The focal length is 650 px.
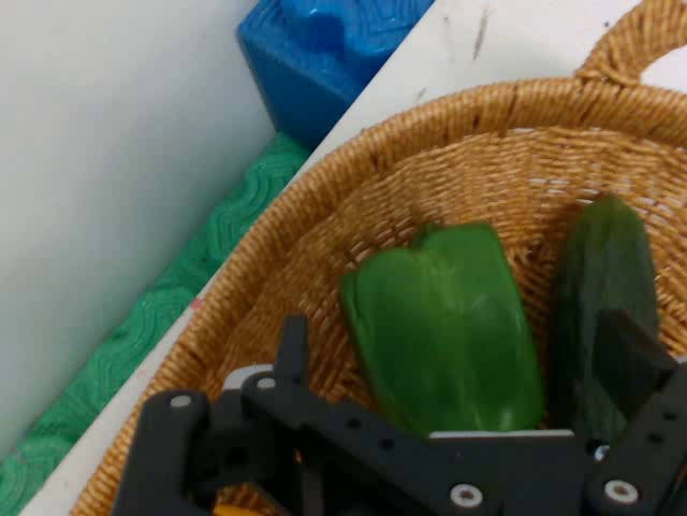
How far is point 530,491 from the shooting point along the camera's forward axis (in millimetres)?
103

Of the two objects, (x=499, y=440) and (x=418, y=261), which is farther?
(x=418, y=261)

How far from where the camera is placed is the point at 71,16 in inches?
14.65

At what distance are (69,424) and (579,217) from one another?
48.2cm

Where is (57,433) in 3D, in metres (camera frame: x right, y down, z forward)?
(-0.248, 0.153, 0.568)

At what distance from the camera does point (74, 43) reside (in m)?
0.38

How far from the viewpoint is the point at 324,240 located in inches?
9.48

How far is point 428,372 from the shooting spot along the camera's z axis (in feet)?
0.72

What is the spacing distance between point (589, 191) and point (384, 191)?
3.29 inches

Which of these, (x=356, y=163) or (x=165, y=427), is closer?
(x=165, y=427)

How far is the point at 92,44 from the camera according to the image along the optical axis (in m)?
0.39

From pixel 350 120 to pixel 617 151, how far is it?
0.427 ft

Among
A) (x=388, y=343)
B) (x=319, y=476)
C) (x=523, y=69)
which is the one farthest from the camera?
(x=523, y=69)

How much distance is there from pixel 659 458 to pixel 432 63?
270 millimetres

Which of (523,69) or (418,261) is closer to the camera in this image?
(418,261)

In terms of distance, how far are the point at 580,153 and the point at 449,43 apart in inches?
4.79

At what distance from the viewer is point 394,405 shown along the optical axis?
0.739 feet

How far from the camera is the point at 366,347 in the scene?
0.23 meters

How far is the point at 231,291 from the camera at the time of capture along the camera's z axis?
22.2 centimetres

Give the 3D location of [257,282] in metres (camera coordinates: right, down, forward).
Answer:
(-0.031, 0.009, 0.230)

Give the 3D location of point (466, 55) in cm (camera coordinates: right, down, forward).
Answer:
(6.3, -10.5, 33.9)

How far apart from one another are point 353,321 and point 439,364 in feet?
0.11

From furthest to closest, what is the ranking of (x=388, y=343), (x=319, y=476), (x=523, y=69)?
(x=523, y=69) > (x=388, y=343) > (x=319, y=476)
